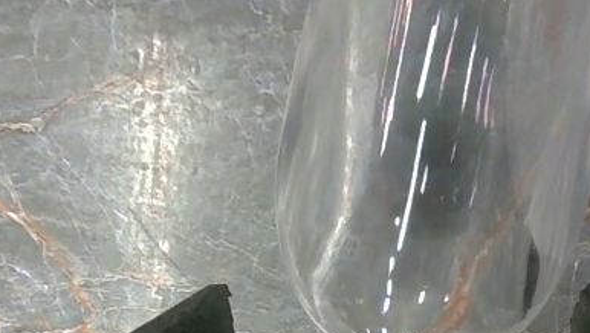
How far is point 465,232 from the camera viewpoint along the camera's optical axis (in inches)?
7.16

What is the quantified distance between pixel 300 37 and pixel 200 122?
0.122ft

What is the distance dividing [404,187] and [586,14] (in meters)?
0.07

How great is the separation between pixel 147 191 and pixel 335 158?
56 mm

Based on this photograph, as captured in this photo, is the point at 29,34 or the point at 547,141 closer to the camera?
the point at 547,141

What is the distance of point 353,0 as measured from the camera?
0.17 meters

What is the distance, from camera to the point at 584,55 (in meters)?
0.17

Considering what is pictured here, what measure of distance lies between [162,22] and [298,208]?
0.203 feet

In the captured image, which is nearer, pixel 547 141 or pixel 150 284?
pixel 547 141

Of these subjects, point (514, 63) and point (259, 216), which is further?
point (259, 216)

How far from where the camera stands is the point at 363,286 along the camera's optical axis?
7.53 inches

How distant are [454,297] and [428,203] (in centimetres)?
3.0

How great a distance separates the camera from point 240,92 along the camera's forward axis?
0.19m

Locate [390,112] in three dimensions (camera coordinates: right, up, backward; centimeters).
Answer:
(2.6, 1.5, -17.9)

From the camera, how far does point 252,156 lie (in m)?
0.19

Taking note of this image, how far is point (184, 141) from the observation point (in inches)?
7.67

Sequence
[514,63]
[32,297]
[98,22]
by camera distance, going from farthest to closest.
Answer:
[32,297] → [98,22] → [514,63]

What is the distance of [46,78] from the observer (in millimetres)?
197

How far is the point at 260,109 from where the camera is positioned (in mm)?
189

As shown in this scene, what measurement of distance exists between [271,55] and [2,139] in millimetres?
82

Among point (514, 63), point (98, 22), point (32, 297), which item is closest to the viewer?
point (514, 63)

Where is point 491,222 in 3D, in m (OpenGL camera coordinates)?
(0.056, -0.016, -0.181)

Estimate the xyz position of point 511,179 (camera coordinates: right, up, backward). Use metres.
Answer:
(0.060, -0.003, -0.178)
